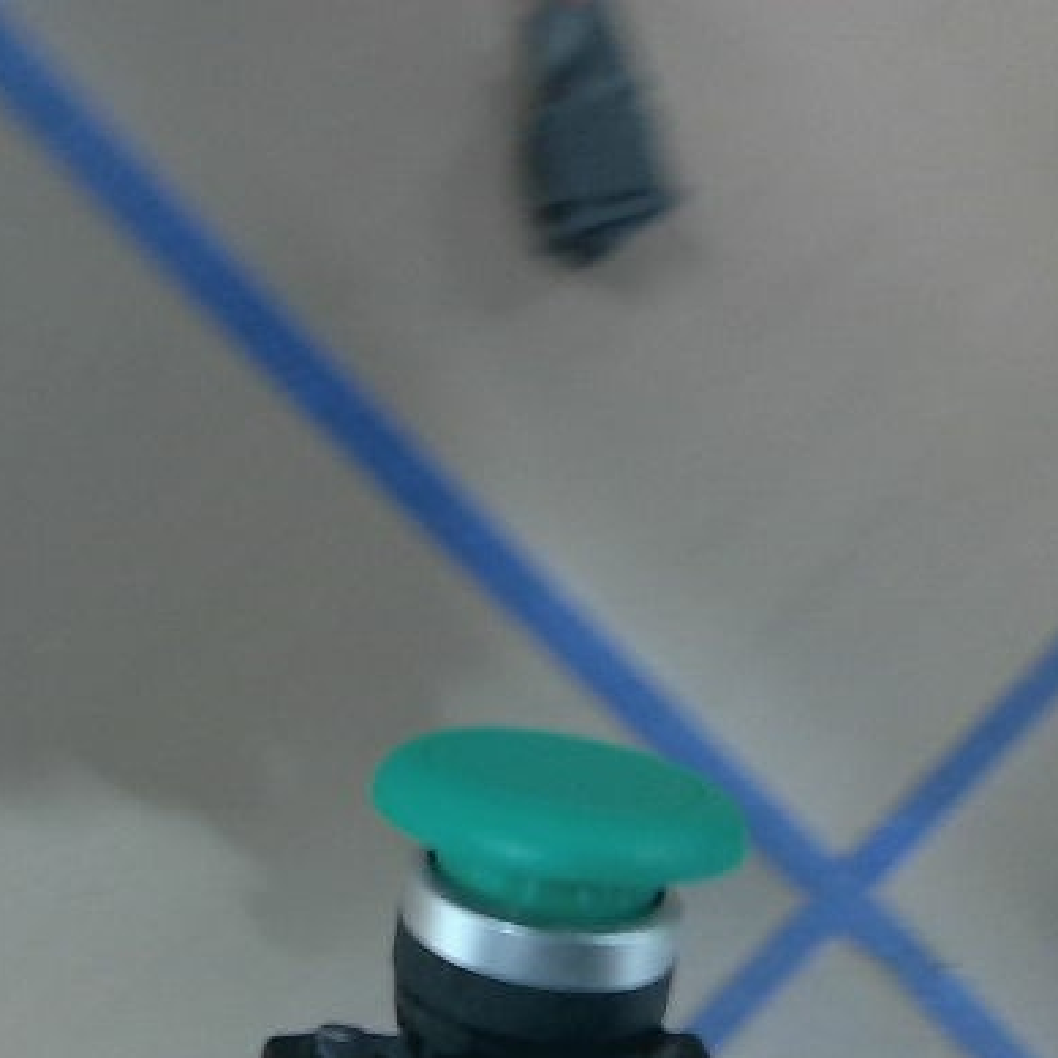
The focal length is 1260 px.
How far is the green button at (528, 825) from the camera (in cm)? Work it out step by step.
Physical size ≈ 4.0 cm
Edge pixels: (373, 800), (738, 861)
Size in the image = √((738 − 373)² + (861 − 800)²) = 370 px
Depth = focal length × physical size / size in the image = 1260 × 4.0 / 370 = 13.6 cm
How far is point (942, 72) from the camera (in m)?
0.210
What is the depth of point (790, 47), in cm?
20.7
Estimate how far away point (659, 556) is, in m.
0.220
